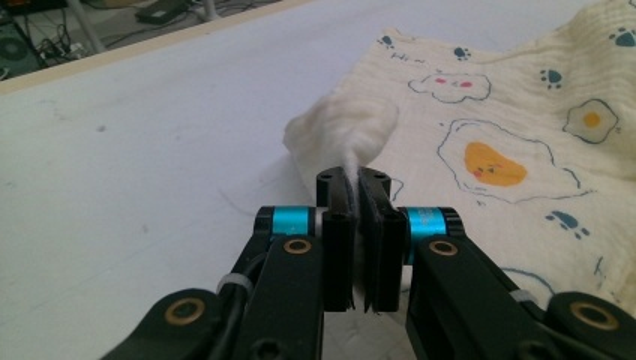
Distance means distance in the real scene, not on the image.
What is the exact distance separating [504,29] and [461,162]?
21.7cm

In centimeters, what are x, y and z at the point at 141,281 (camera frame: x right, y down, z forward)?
(-8.2, 4.7, 15.0)

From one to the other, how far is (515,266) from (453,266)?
0.298 ft

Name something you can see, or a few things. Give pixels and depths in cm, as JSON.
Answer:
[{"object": "cloth", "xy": [510, 113], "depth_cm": 21.9}]

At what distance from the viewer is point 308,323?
0.051m

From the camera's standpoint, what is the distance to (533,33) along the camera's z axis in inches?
12.23

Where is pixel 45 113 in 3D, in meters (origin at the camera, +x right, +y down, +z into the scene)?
(-0.202, -0.050, 0.239)

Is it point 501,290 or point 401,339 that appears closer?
point 501,290

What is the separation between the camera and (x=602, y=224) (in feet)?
0.518

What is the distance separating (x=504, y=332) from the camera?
0.050 metres

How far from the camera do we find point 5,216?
17.6 centimetres

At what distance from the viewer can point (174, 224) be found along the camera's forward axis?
0.563 ft

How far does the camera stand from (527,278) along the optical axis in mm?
130

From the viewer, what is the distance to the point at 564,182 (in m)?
0.180

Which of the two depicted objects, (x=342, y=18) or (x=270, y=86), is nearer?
(x=270, y=86)

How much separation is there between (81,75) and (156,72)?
64 mm

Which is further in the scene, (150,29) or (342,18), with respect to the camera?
(150,29)

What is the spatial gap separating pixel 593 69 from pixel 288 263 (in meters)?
0.249
